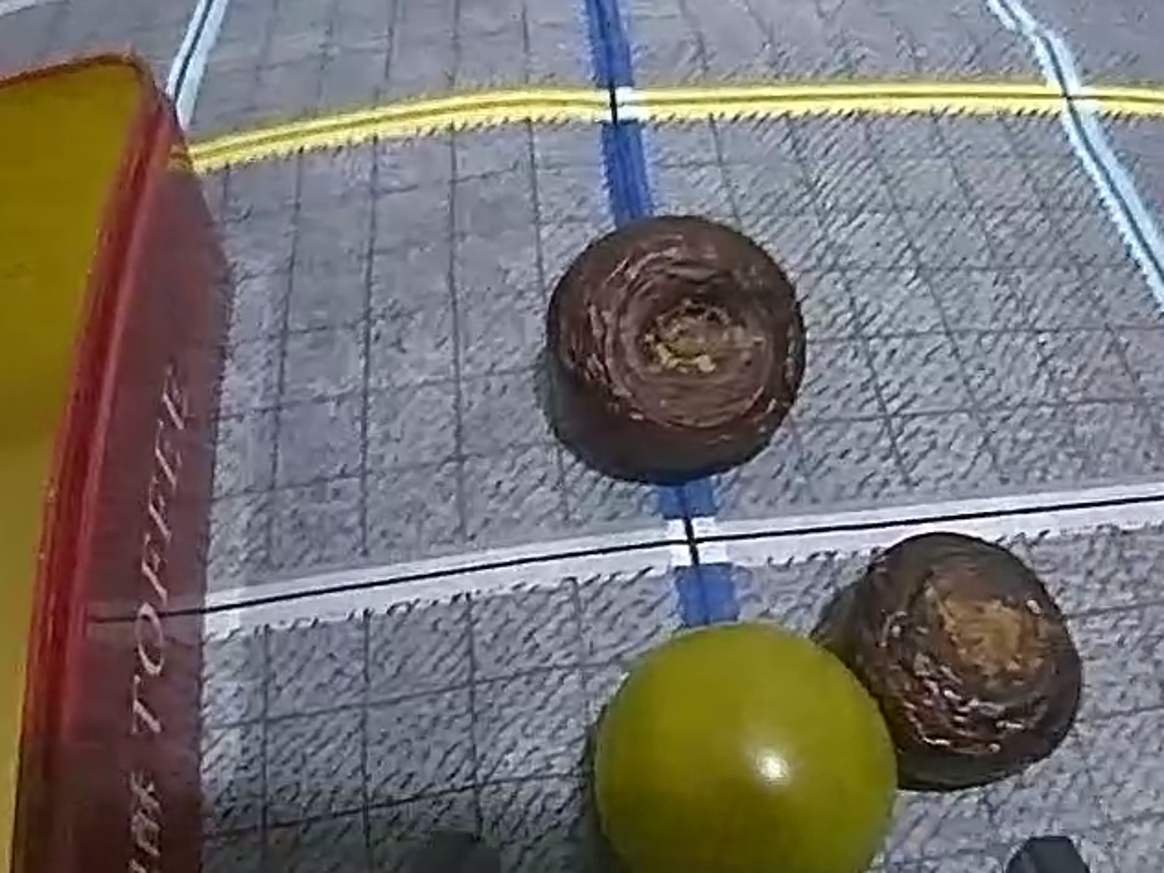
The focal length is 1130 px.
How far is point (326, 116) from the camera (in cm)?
22.3
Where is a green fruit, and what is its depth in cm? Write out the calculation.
Position in the image: (737, 757)
Edges: (628, 870), (856, 680)
Apparent size = √((856 − 628)² + (870 − 680)²) = 297 px
True size ≈ 3.4 cm
Depth = focal length × true size ÷ apparent size = 1130 × 3.4 ÷ 297 = 12.9 cm
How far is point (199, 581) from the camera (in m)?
0.161
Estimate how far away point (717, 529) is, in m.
0.175
